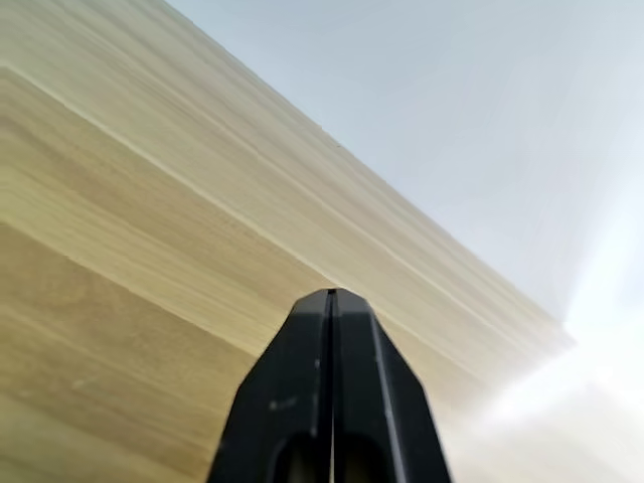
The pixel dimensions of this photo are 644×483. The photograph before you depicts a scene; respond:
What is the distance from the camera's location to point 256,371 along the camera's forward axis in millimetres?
64

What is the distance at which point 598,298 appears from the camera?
0.782 m

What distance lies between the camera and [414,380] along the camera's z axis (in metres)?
0.063

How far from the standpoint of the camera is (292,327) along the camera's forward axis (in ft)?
0.237

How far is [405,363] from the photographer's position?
0.221 feet

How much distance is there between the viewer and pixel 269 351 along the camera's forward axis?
6.7cm

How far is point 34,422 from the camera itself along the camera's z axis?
74 millimetres
